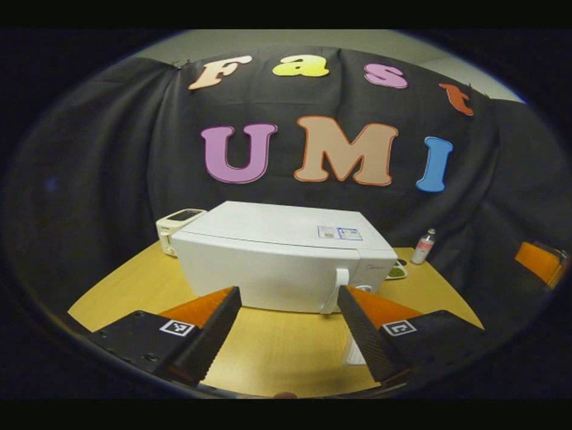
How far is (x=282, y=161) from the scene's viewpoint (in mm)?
674

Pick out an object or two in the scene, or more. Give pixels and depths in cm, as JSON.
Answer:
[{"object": "shut microwave", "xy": [278, 263], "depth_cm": 30.7}]

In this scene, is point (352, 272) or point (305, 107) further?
point (305, 107)

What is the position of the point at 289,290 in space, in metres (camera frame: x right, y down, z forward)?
(0.006, 0.157, 0.331)

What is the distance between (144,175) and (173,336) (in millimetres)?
922

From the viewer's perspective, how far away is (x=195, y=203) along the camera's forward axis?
29.95 inches

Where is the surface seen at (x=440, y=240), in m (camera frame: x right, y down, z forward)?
(0.675, 0.124, 0.638)

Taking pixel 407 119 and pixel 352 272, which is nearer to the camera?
pixel 352 272

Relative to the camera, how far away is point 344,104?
1.878 feet

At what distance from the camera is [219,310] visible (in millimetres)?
110

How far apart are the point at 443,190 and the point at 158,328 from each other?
2.898 feet

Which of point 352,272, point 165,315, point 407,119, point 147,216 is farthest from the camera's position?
point 147,216

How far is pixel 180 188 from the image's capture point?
739 mm

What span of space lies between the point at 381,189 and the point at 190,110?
2.817 feet

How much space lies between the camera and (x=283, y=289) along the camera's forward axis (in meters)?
0.33

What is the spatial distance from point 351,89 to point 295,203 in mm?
557

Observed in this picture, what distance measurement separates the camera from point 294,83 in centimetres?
54.9

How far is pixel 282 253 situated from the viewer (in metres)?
0.30
